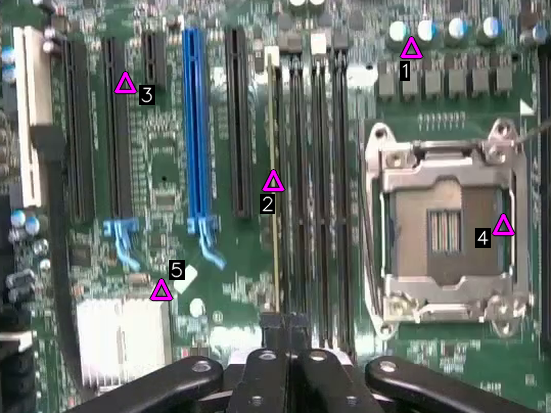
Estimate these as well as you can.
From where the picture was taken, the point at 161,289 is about 8.1 inches away.
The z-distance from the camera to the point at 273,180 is 7.8 inches.
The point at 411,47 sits 7.5 inches from the camera.
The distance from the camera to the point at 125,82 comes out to 7.9 inches.
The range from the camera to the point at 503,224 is 7.5 inches.
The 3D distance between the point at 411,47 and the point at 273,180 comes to 3.6 inches.
